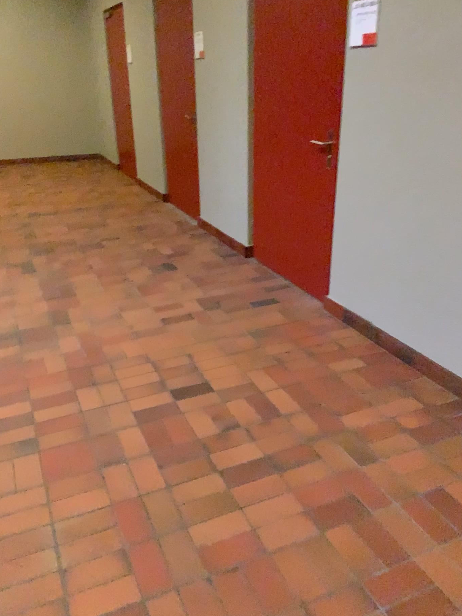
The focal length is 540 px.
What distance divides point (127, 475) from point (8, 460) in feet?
1.61

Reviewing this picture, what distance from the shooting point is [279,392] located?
2543 millimetres

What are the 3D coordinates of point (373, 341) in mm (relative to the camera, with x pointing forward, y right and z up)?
(2958, 778, -185)

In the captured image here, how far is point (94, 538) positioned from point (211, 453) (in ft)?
1.84

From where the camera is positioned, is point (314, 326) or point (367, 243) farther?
point (314, 326)

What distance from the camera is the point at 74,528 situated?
5.86ft

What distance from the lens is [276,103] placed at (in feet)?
11.8

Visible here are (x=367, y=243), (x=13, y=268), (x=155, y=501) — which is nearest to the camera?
(x=155, y=501)

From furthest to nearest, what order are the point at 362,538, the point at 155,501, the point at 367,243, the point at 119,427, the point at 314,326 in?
1. the point at 314,326
2. the point at 367,243
3. the point at 119,427
4. the point at 155,501
5. the point at 362,538

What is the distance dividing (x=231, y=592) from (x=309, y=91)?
2726 mm

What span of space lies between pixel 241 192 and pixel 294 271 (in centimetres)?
92

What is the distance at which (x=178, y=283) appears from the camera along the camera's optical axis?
3.85 meters

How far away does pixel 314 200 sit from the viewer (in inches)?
133

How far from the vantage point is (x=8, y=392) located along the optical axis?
255 cm

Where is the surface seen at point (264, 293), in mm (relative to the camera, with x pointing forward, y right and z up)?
(3649, 224, 97)

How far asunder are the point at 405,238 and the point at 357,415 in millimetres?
904

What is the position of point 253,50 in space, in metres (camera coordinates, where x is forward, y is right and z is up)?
(3.75, 0.16, 1.80)

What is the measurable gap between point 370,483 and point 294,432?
393 mm

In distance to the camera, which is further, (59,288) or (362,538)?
(59,288)

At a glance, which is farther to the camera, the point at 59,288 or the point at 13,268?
the point at 13,268

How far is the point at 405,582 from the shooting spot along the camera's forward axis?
5.25ft

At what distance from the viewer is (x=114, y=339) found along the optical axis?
10.0 ft

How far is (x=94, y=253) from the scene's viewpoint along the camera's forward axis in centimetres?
451
